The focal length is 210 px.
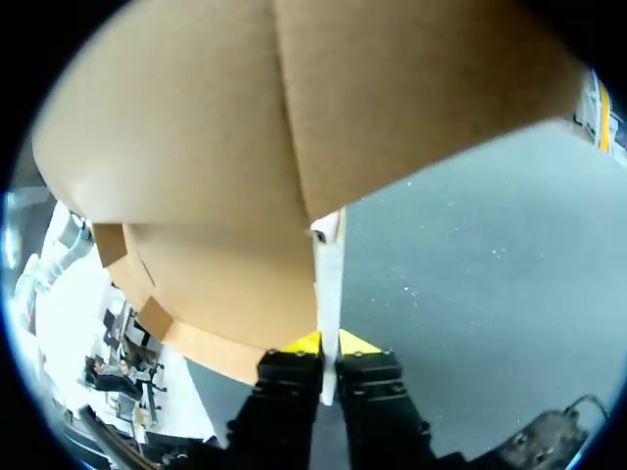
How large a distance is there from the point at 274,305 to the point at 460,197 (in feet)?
0.710

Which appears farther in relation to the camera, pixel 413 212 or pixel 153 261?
pixel 413 212

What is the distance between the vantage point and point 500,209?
0.156 m

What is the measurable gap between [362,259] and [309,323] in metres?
0.105

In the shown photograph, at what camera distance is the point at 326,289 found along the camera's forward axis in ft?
0.230

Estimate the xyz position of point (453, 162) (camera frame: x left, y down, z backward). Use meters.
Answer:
(-0.172, -0.122, -0.223)

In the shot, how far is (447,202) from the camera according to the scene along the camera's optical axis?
0.196 metres

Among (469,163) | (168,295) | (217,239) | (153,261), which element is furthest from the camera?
(469,163)

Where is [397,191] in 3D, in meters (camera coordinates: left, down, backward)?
(-0.089, -0.076, -0.245)

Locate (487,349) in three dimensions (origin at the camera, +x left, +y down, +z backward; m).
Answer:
(-0.119, 0.073, -0.105)

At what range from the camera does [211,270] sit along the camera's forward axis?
11.6 cm

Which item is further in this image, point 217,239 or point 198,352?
point 198,352

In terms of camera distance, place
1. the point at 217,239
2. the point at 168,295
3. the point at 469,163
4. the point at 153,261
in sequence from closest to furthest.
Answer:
the point at 217,239
the point at 153,261
the point at 168,295
the point at 469,163

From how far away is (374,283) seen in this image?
0.190m

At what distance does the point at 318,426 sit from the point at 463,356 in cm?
13.3

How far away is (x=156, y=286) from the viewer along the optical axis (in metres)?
0.145

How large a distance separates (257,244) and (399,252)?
0.144 metres

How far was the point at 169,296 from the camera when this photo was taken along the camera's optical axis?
5.81 inches

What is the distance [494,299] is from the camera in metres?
0.122

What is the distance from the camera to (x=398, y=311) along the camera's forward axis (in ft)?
0.534

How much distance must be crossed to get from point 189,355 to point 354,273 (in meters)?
0.188

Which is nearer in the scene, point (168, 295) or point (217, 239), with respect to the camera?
point (217, 239)

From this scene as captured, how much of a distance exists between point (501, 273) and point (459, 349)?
0.241 ft
